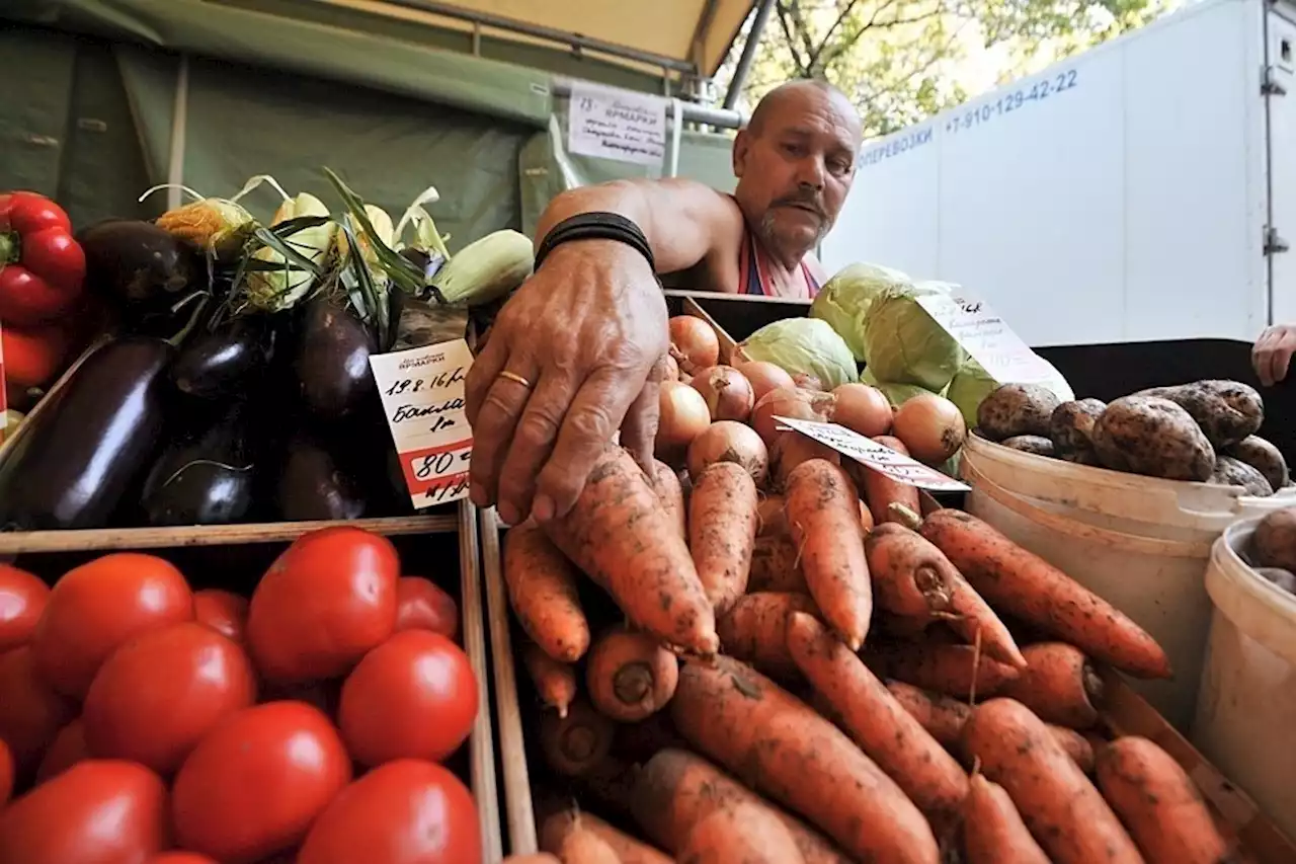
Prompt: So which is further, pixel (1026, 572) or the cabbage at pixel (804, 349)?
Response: The cabbage at pixel (804, 349) is more distant.

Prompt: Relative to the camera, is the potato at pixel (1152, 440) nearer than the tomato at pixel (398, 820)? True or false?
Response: false

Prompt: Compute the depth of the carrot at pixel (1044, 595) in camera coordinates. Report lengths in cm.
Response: 54.6 cm or so.

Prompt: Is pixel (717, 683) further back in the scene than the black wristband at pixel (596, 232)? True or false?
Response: false

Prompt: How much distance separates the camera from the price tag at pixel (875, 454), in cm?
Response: Maybe 63.2 cm.

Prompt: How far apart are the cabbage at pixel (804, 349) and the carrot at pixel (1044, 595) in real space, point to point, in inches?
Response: Looks like 16.4 in.

